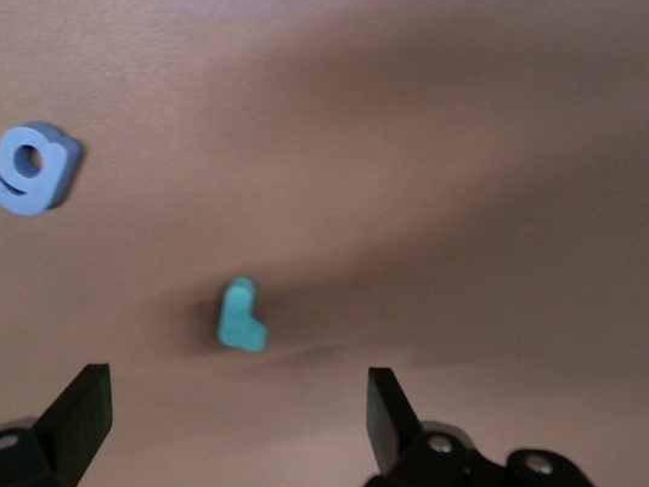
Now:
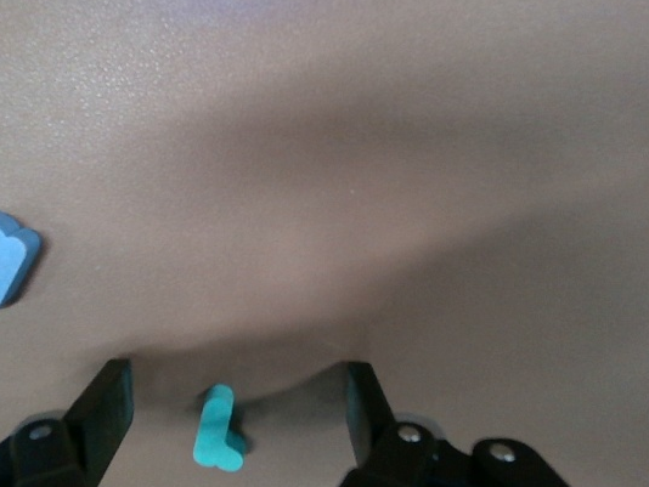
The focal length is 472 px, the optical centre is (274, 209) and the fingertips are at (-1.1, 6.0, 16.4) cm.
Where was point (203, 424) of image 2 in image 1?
[225, 309]
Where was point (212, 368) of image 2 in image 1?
[234, 267]
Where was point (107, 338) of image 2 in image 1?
[143, 237]
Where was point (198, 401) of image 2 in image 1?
[220, 291]
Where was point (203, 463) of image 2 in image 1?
[227, 343]
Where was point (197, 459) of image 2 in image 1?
[221, 339]
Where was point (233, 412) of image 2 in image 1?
[255, 302]
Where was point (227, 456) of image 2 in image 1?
[249, 339]
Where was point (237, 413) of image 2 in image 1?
[258, 306]
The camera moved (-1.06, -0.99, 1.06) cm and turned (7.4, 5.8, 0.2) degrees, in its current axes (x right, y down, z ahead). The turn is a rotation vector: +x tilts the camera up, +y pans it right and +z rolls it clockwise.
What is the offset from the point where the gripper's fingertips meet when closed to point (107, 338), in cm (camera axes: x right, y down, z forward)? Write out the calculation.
In image 1: (143, 237)
Lens distortion: small
Corrected for the turn = (143, 237) rotated by (-7.4, -5.8, -0.2) degrees = (87, 302)
Parallax in y = 302 - 338 = -36 px
Pixels from centre = 302 - 209 = 93 px
Depth = (focal length * move down - pixels from centre * move ahead) / parallax = (472 * (-0.99) - 93 * 1.06) / (-36) = (-467.28 - 98.58) / (-36) = -565.86 / (-36) = 15.7 cm
Right of the camera = (x - centre x) * depth / focal length = (107 - 274) * 15.7 / 472 = -5.6 cm
Down from the camera = (y - centre y) * depth / focal length = (338 - 209) * 15.7 / 472 = 4.3 cm
Offset = (right, down, depth) - fingertips = (-5.6, 4.3, 15.7) - (-1.1, 6.0, 16.4) = (-4.5, -1.7, -0.7) cm
Would the fingertips close on that exact spot? maybe
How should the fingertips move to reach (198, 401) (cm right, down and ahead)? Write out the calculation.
In image 1: (220, 291)
Lens distortion: small
Corrected for the turn = (220, 291) rotated by (-7.4, -5.8, -0.2) degrees = (169, 358)
Parallax in y = 358 - 401 = -43 px
Pixels from centre = 358 - 209 = 149 px
Depth = (focal length * move down - pixels from centre * move ahead) / parallax = (472 * (-0.99) - 149 * 1.06) / (-43) = (-467.28 - 157.94) / (-43) = -625.22 / (-43) = 14.5 cm
Right of the camera = (x - centre x) * depth / focal length = (198 - 274) * 14.5 / 472 = -2.3 cm
Down from the camera = (y - centre y) * depth / focal length = (401 - 209) * 14.5 / 472 = 5.9 cm
Offset = (right, down, depth) - fingertips = (-2.3, 5.9, 14.5) - (-1.1, 6.0, 16.4) = (-1.2, -0.1, -1.9) cm
Would the fingertips close on that exact spot? yes
